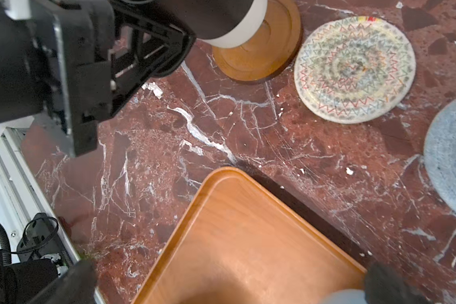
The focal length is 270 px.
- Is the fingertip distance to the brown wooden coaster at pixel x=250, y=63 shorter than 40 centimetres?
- yes
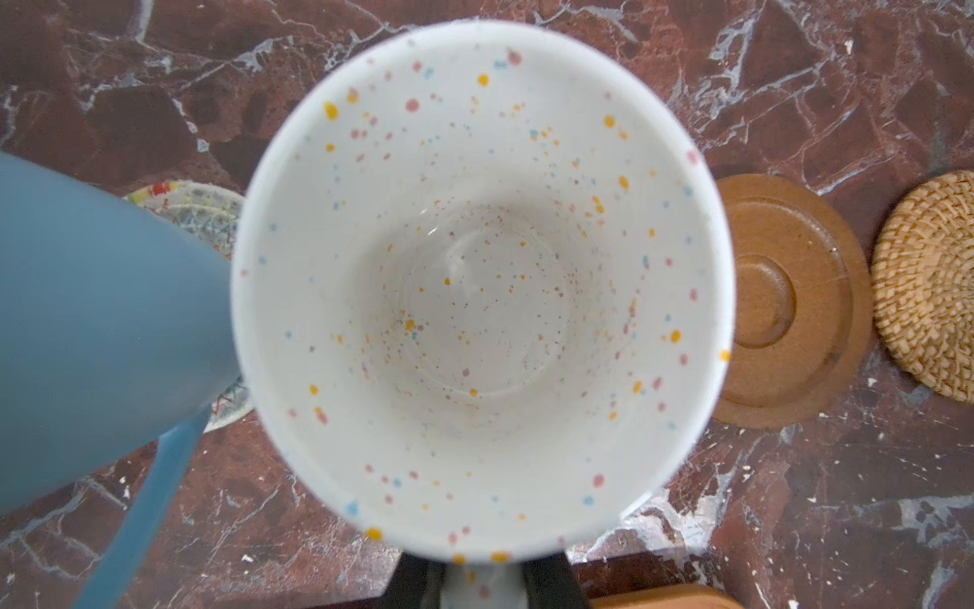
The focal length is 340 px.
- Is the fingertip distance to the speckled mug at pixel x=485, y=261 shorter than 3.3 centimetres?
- no
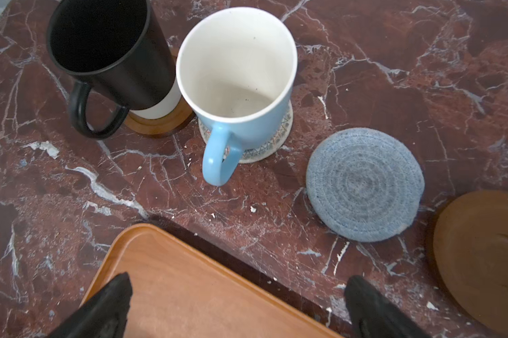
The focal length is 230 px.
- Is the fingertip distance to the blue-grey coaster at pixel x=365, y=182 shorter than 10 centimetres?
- no
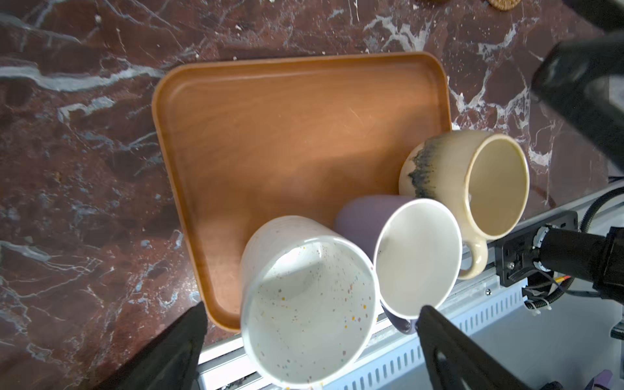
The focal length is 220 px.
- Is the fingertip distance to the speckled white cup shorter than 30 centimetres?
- yes
